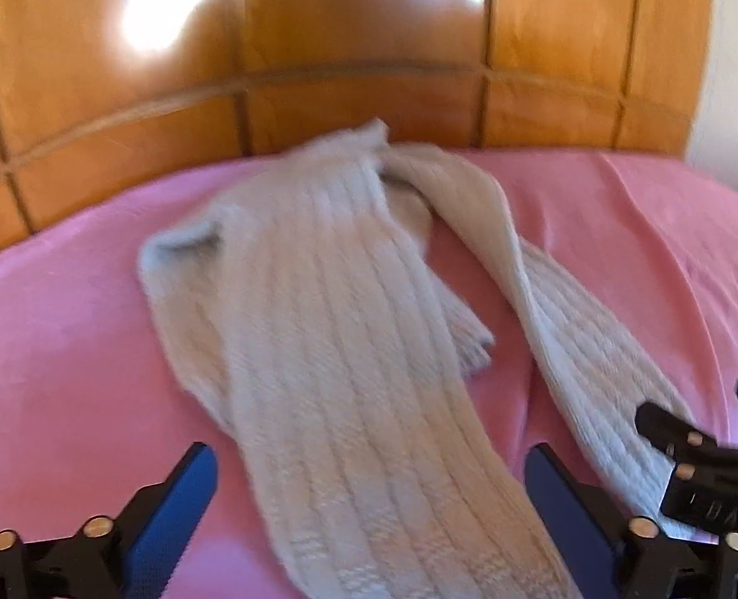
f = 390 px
- Check whether the spot at pixel (391, 530) lies at a greater depth than the spot at pixel (409, 127).
Options: No | Yes
- No
- Check whether the spot at pixel (290, 186) lies at a greater depth than the spot at pixel (617, 353).
Options: Yes | No
- Yes
- Check whether the spot at pixel (405, 413) lies at a greater depth than the spot at pixel (617, 130).
Options: No | Yes
- No
- Need depth of the spot at pixel (507, 163) from the camera.
Options: 78.5 cm | 122.3 cm | 50.4 cm | 32.3 cm
- 50.4 cm
- Next, the distance between the spot at pixel (507, 163) and the spot at pixel (290, 186).
Options: 44.8 cm | 31.6 cm
- 31.6 cm
